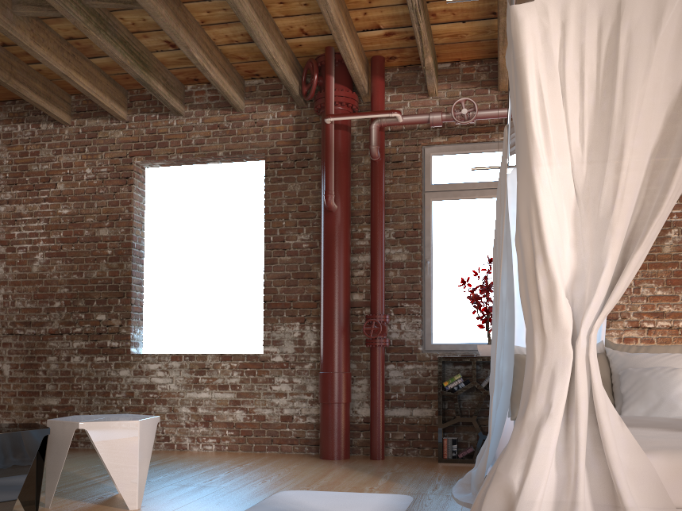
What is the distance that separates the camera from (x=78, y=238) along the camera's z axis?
22.2ft

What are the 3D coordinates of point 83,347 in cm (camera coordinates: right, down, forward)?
(-242, 87, 660)

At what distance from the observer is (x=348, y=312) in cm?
584

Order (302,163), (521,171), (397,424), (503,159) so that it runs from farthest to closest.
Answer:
(302,163)
(397,424)
(503,159)
(521,171)

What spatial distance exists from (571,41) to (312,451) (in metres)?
4.38

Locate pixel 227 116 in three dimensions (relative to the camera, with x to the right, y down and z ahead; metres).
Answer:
(-1.04, -1.26, 6.61)

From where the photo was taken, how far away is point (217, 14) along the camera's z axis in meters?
5.53

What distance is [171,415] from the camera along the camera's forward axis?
630cm

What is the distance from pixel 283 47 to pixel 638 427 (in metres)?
4.05

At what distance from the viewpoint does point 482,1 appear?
5.28 meters

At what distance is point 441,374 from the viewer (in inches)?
218

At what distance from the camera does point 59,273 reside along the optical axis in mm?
6764

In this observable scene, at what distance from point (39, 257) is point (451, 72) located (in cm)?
421

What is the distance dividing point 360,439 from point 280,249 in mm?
1820

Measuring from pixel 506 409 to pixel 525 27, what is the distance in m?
2.33

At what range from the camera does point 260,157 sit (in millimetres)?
6614

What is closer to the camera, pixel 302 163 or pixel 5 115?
pixel 302 163

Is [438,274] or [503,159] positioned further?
[438,274]

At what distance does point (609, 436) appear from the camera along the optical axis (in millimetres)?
2225

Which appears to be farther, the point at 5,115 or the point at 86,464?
the point at 5,115

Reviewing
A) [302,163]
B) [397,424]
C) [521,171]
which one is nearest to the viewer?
[521,171]

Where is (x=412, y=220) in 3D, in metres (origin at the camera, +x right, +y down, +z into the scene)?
(0.61, -0.30, 6.07)

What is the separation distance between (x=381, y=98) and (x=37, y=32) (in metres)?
2.72
